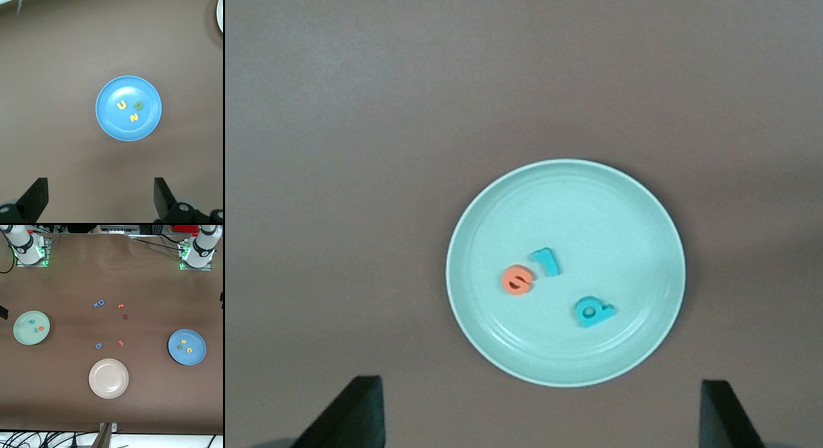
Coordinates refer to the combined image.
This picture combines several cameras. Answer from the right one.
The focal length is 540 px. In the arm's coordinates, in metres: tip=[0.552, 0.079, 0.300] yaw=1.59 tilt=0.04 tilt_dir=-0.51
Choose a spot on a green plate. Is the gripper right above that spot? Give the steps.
Green plate: pixel (483, 320)
Where the gripper would land: (573, 212)
Offset right in the picture ≈ -0.081 m
Offset up in the picture ≈ -0.095 m
Picture right, in the arm's axes = (cos(yaw), sin(yaw)) = (cos(1.59), sin(1.59)) = (-0.019, 1.000)
Picture up, in the arm's axes = (-sin(yaw), cos(yaw)) = (-1.000, -0.019)
Move = offset right * picture right + offset up * picture up = -0.081 * (-0.019, 1.000) + (-0.095) * (-1.000, -0.019) = (0.097, -0.079) m
New position = tip + move = (0.552, 0.079) + (0.097, -0.079) = (0.649, 0.000) m
Length of the move = sqrt(0.097^2 + (-0.079)^2) = 0.125 m
Lined up (within 0.02 m)? 0.125 >= 0.02, so no
